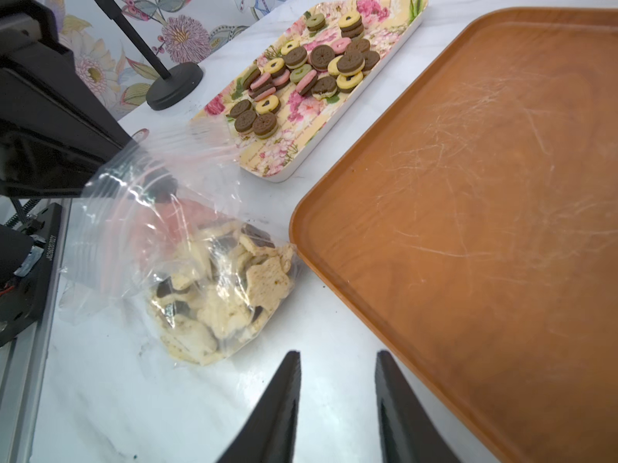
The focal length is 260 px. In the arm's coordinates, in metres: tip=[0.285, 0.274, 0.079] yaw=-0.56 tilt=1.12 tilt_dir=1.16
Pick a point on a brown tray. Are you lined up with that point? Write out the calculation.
Brown tray: pixel (506, 227)
Going straight down, the gripper lands at: (372, 388)
Error right in the picture ≈ 0.092 m
Error up in the picture ≈ 0.078 m
Picture right, in the arm's axes = (cos(yaw), sin(yaw)) = (cos(-0.56), sin(-0.56)) = (0.847, -0.531)
Picture up, in the arm's axes = (-sin(yaw), cos(yaw)) = (0.531, 0.847)
Move = error right * picture right + error up * picture up = 0.092 * (0.847, -0.531) + 0.078 * (0.531, 0.847) = (0.119, 0.017) m
Target = tip + move = (0.285, 0.274) + (0.119, 0.017) = (0.404, 0.291) m
Distance to move = sqrt(0.119^2 + 0.017^2) = 0.120 m
Lined up (within 0.02 m)? 0.120 >= 0.02, so no
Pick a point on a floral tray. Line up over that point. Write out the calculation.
Floral tray: pixel (272, 156)
Going straight down, the gripper lands at: (372, 388)
Error right in the picture ≈ -0.092 m
Error up in the picture ≈ 0.201 m
Picture right, in the arm's axes = (cos(yaw), sin(yaw)) = (cos(-0.56), sin(-0.56)) = (0.847, -0.531)
Picture up, in the arm's axes = (-sin(yaw), cos(yaw)) = (0.531, 0.847)
Move = error right * picture right + error up * picture up = -0.092 * (0.847, -0.531) + 0.201 * (0.531, 0.847) = (0.029, 0.219) m
Target = tip + move = (0.285, 0.274) + (0.029, 0.219) = (0.314, 0.493) m
Distance to move = sqrt(0.029^2 + 0.219^2) = 0.221 m
Already lined up (within 0.02 m)? 0.221 >= 0.02, so no
